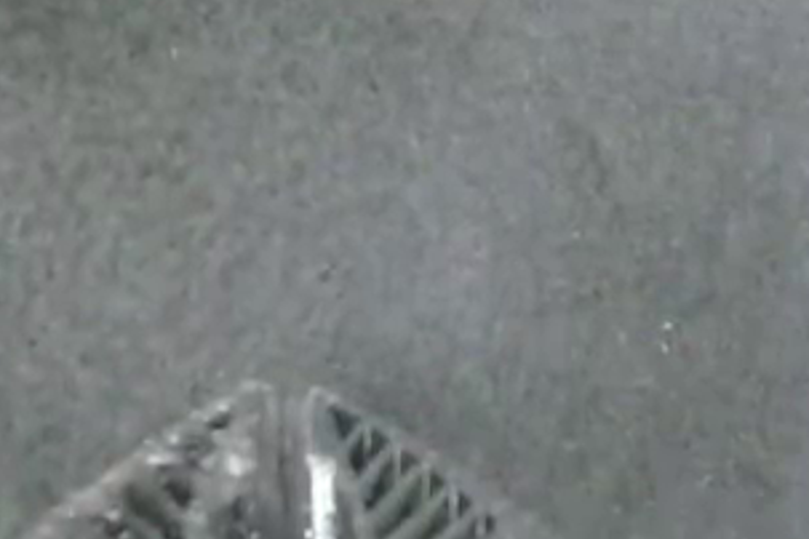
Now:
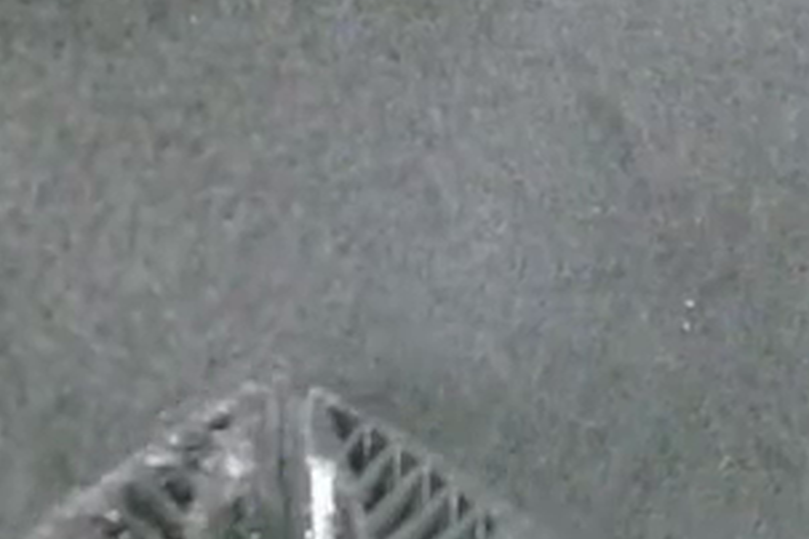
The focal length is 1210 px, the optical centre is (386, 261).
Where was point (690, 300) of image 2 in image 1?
[668, 322]
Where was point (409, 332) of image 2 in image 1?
[391, 357]
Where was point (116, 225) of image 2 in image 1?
[99, 254]
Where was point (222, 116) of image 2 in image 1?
[204, 145]
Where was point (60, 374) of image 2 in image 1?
[44, 403]
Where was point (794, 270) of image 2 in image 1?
[770, 292]
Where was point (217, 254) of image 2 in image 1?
[200, 282]
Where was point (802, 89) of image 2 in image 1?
[775, 113]
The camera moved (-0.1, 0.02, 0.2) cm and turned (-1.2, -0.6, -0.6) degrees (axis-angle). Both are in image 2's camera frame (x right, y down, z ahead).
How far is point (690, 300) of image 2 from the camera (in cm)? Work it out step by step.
Same point in image 1: (668, 322)
Lens distortion: small
Corrected for the turn = (668, 322) rotated by (1.2, 0.6, 0.6) degrees = (681, 300)
Parallax in x = 681 − 690 = -9 px, too small to triangulate
Depth ≈ 17.1 cm
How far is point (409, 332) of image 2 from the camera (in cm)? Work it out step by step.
Same point in image 1: (391, 357)
Lens distortion: small
Corrected for the turn = (391, 357) rotated by (1.2, 0.6, 0.6) degrees = (403, 332)
Parallax in x = 403 − 409 = -6 px, too small to triangulate
Depth ≈ 15.6 cm
